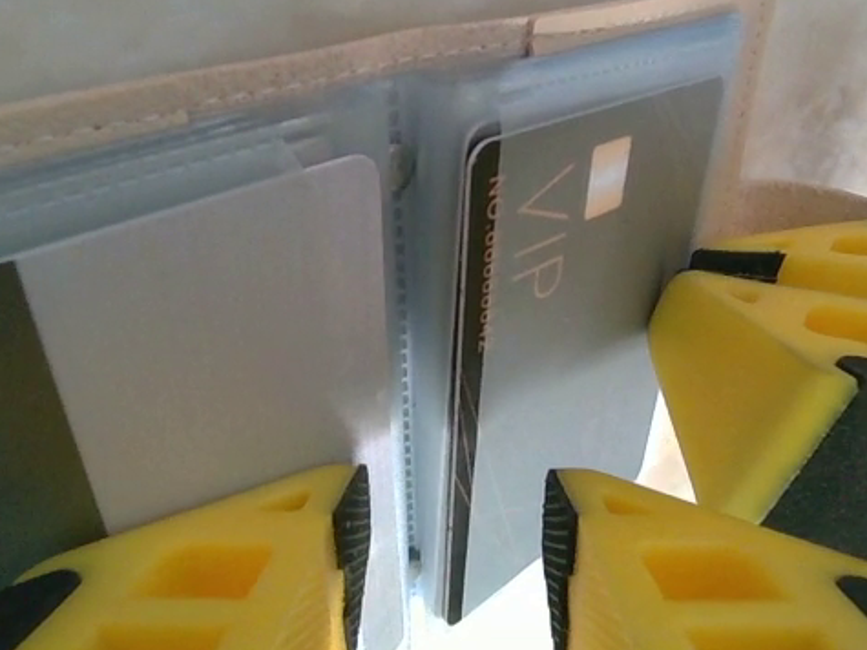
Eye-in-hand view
To help someone find the pale grey card seen at (225, 324), should I tell them to look left of the dark grey VIP card seen at (590, 269) in the image?
A) no
B) yes
B
Which side edge, right or left, could the dark grey VIP card seen at (590, 269) reach with the shorter sideways trip?
A) right
B) left
A
Suppose the picture is rotated 270 degrees counterclockwise. Is the pale grey card seen at (225, 324) then in the bottom or top half?
A) top
B) bottom
A
